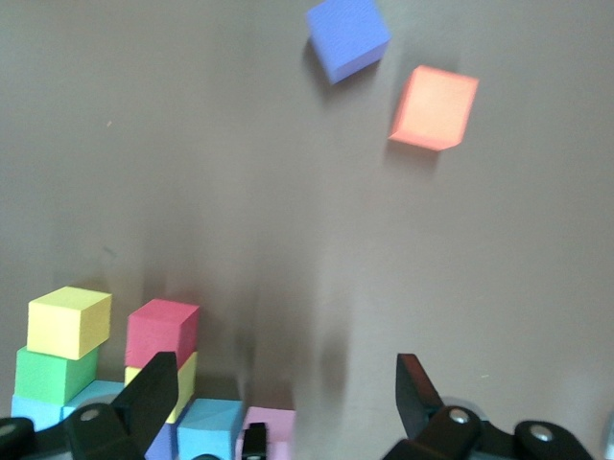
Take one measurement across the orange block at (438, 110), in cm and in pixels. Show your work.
Physical size ~ 6.7 cm
Edges: (401, 100), (468, 118)
Size in pixels = sqrt((468 - 401)**2 + (118 - 100)**2) = 69 px
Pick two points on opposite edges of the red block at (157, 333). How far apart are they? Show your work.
Physical size ~ 8.1 cm
Edges: (128, 331), (196, 337)
Size in pixels = sqrt((196 - 128)**2 + (337 - 331)**2) = 68 px
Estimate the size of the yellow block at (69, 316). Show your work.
Physical size ~ 8.8 cm
Edges: (67, 357), (71, 287)
Size in pixels = sqrt((71 - 67)**2 + (357 - 287)**2) = 70 px
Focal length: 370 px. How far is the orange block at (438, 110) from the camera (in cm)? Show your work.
Distance from the camera = focal length * physical size / size in pixels = 370 * 6.7 / 69 = 35.9 cm
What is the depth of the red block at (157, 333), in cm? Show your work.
Distance from the camera = focal length * physical size / size in pixels = 370 * 8.1 / 68 = 44.1 cm
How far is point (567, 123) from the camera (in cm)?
41.1
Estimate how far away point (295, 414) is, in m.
0.483
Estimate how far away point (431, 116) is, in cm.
36.1
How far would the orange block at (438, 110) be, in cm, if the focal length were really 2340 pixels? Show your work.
Distance from the camera = focal length * physical size / size in pixels = 2340 * 6.7 / 69 = 227.2 cm
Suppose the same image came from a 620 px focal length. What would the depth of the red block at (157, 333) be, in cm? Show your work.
Distance from the camera = focal length * physical size / size in pixels = 620 * 8.1 / 68 = 73.9 cm
